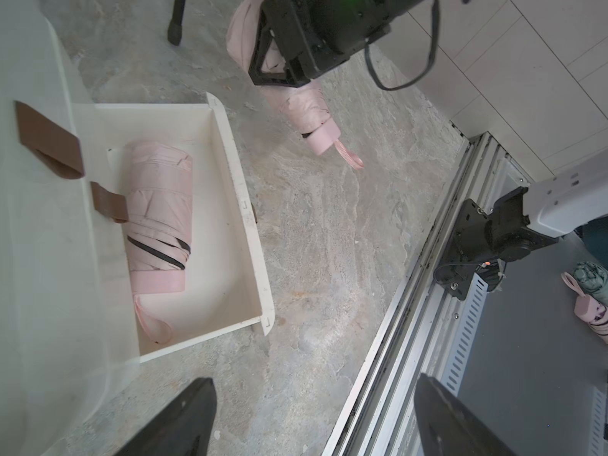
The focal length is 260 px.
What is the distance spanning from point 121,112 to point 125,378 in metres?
0.253

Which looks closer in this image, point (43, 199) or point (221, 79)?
point (43, 199)

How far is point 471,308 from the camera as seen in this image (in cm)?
45.6

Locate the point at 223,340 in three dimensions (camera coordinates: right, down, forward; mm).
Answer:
(-99, 131, 320)

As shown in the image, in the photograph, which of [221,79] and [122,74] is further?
[221,79]

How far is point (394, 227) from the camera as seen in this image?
1.502ft

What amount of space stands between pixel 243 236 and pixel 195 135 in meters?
0.150

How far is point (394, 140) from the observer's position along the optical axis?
1.683 ft

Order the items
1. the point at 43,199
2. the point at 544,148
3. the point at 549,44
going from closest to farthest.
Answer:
the point at 43,199 < the point at 549,44 < the point at 544,148

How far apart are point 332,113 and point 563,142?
0.521 meters

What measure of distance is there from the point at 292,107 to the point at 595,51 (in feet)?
1.813

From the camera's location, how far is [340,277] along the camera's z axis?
39.6cm

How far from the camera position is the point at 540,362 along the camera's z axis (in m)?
0.480

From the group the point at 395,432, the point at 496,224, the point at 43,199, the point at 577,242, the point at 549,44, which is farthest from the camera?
the point at 577,242

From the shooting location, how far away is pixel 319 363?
1.151 ft

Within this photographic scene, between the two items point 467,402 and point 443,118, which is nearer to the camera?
point 467,402

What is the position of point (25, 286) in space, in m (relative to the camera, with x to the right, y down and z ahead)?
(-0.108, 0.021, 0.105)

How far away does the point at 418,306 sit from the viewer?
42.1cm

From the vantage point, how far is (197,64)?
1.327ft

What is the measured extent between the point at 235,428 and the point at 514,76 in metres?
0.746

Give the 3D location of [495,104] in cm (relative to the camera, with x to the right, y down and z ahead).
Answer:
(42.6, -25.6, 56.0)

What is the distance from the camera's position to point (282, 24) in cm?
23.0

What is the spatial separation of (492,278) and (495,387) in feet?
0.610
